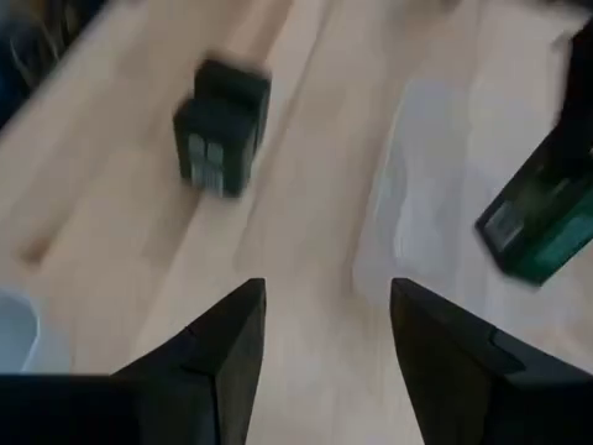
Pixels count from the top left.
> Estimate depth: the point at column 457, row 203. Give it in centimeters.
Its depth is about 39.4 cm.
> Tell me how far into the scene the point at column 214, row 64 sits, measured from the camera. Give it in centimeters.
It's 30.6 cm away.
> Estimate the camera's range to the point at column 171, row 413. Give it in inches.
1.7 in from the camera.
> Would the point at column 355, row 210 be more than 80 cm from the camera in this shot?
No.
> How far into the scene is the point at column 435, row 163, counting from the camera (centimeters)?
41.1 cm.
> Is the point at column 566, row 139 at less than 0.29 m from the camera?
Yes.
